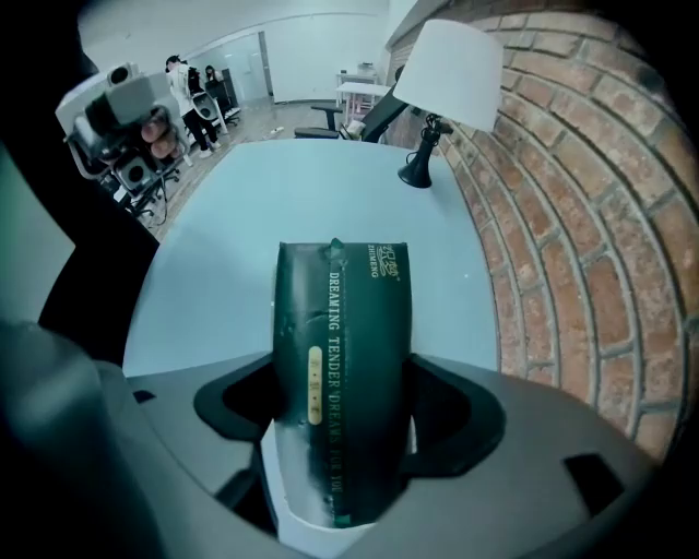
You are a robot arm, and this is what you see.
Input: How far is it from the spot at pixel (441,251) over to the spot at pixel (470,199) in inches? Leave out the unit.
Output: 8.6
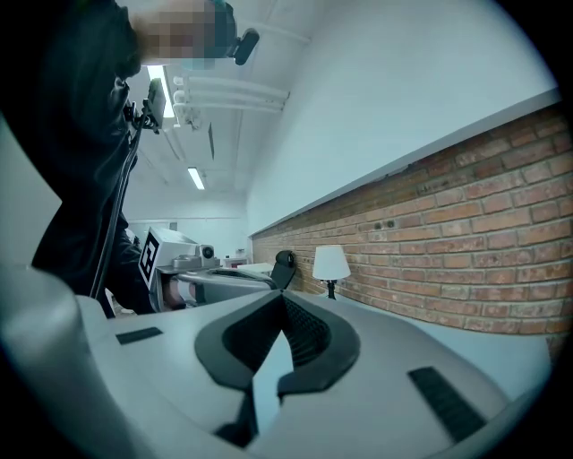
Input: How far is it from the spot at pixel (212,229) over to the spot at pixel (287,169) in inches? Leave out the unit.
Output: 145.6
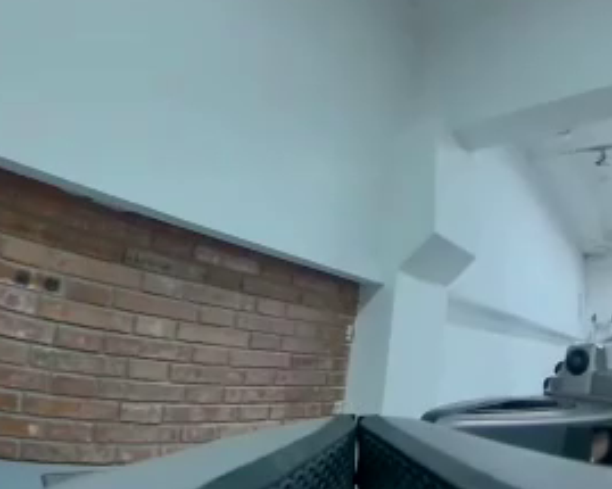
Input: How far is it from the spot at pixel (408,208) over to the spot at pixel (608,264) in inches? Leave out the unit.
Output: 201.3
